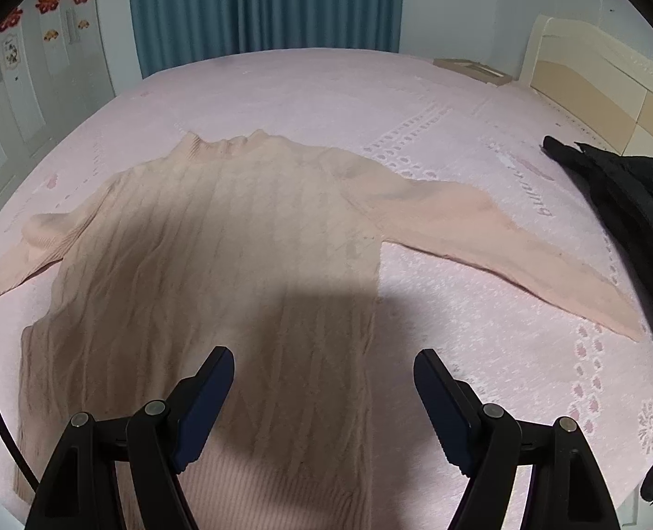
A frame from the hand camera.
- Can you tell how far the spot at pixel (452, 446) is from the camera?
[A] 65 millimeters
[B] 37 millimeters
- [A] 65 millimeters
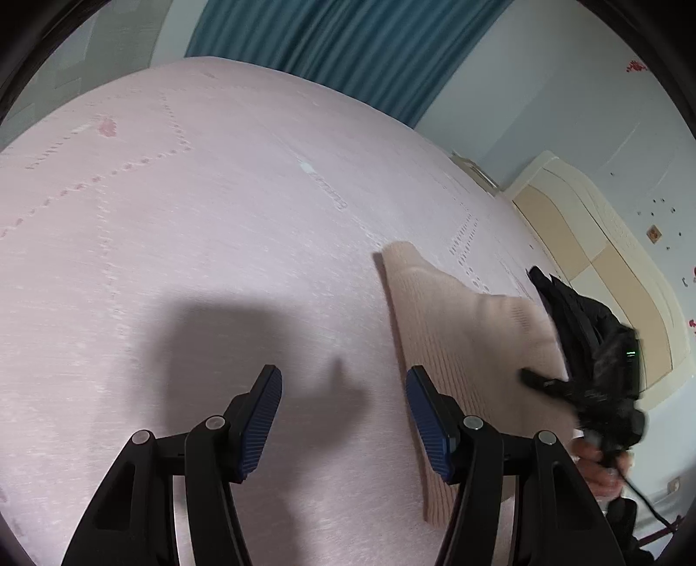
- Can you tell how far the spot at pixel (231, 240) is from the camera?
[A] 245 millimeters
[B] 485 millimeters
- [A] 245 millimeters
